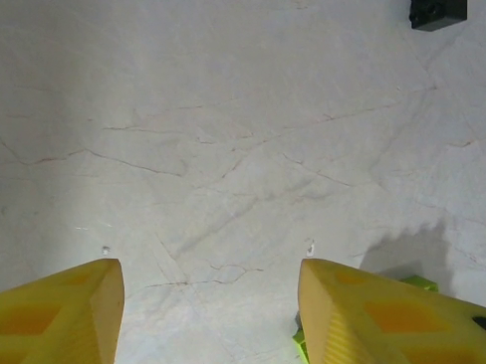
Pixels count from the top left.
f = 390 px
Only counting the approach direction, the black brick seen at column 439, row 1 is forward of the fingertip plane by 21.7 cm.
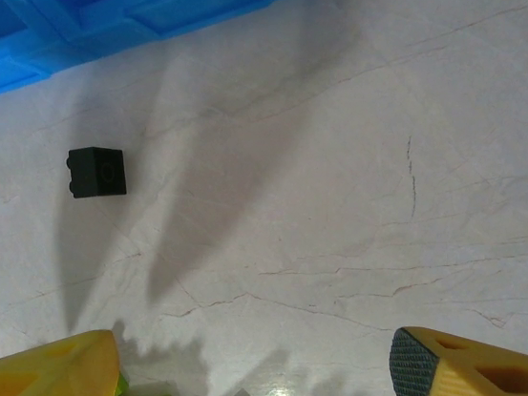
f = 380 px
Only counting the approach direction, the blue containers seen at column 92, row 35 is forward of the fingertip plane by 16.1 cm.
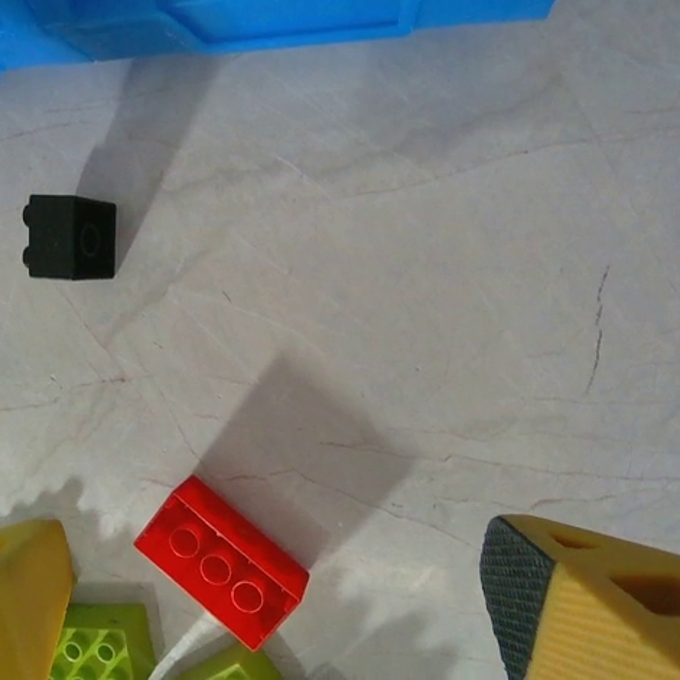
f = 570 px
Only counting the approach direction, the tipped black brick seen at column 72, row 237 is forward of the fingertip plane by 13.6 cm.
